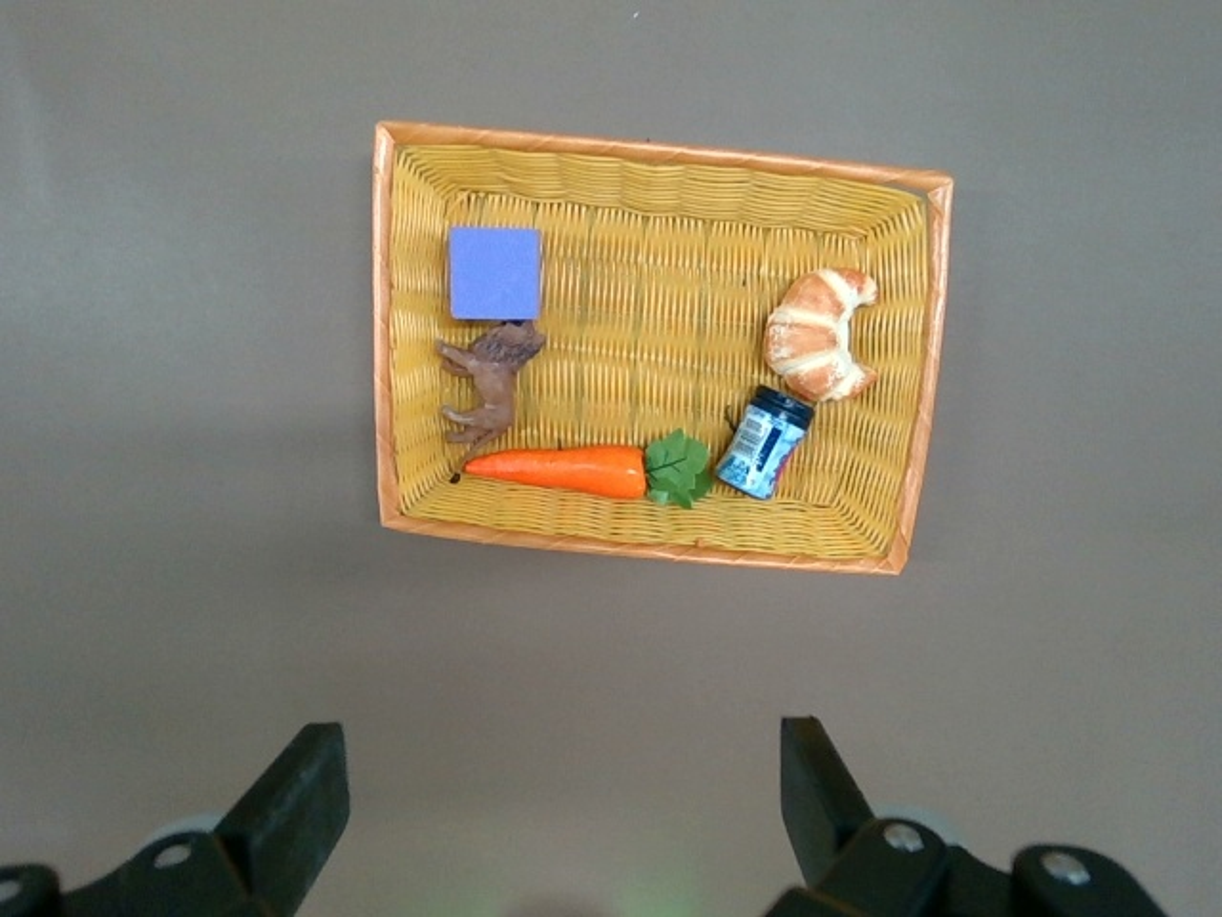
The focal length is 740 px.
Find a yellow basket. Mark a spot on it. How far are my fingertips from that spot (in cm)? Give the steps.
Where the fingertips would meet: at (567, 730), depth ≈ 16.4 cm
Yellow basket: at (676, 247), depth ≈ 56.1 cm
Forward = object depth - fingertip depth = 56.1 - 16.4 = 39.7 cm
Right of the fingertips ≈ 5.7 cm
Down from the fingertips ≈ -22.2 cm
Distance = sqrt(forward^2 + right^2 + down^2) = sqrt(39.7^2 + 5.7^2 + (-22.2)^2) = 45.8 cm
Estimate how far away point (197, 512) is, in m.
0.595
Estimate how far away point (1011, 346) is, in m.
0.574
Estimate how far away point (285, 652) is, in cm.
61.4
